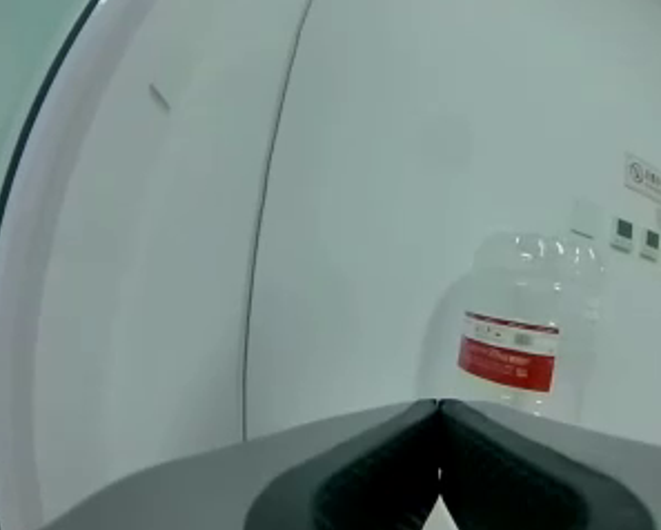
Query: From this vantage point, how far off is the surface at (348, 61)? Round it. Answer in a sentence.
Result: The camera's distance to the surface at (348, 61) comes out to 64cm.
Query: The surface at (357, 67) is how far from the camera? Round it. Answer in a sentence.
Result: Along the camera's viewing axis, the surface at (357, 67) is 64cm out.
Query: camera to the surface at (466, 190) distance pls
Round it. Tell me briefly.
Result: The camera is separated from the surface at (466, 190) by 64cm.
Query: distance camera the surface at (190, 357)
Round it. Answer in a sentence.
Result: The distance from the camera to the surface at (190, 357) is 62cm.
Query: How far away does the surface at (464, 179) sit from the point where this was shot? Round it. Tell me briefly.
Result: The surface at (464, 179) lies at roughly 64cm from the camera.
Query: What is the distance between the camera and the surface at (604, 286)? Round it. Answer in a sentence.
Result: In this image, the depth of the surface at (604, 286) is roughly 64cm.
